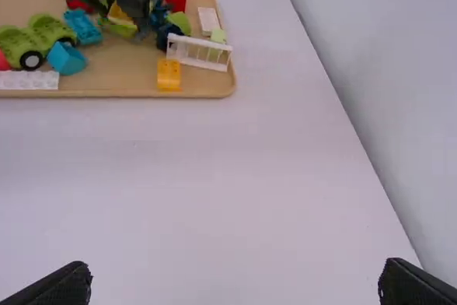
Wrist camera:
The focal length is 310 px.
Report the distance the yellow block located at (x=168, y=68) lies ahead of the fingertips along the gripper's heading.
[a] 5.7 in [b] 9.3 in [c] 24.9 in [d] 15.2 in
d

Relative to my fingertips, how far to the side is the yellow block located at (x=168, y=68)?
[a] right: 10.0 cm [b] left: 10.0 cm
b

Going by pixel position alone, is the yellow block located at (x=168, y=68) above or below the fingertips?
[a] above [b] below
a

